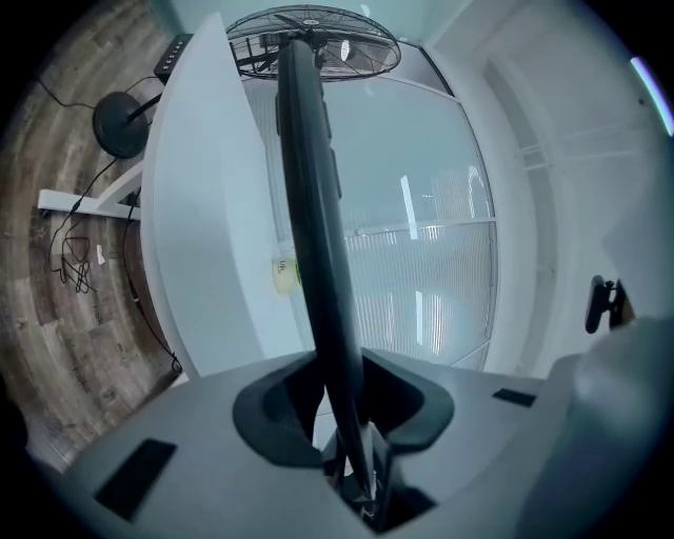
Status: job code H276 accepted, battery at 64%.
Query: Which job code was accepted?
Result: H276
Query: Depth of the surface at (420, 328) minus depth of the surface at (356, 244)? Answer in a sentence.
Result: The depth gap between the surface at (356, 244) and the farther surface at (420, 328) is 0.127 m.
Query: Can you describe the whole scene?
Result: A gripper with dark fingers holds a long black object in front of a white table in a pale room. A fan with a round wire cage stands at the far side, near panels that look like frosted or ribbed glass. Black cables lie on the wood-look floor to the left.
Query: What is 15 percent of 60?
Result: It is 9.
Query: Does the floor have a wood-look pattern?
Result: Yes, it does.
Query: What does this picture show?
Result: A fisheye view from a gripper holding a long dark object near a white table, with a wire-caged fan in the background.
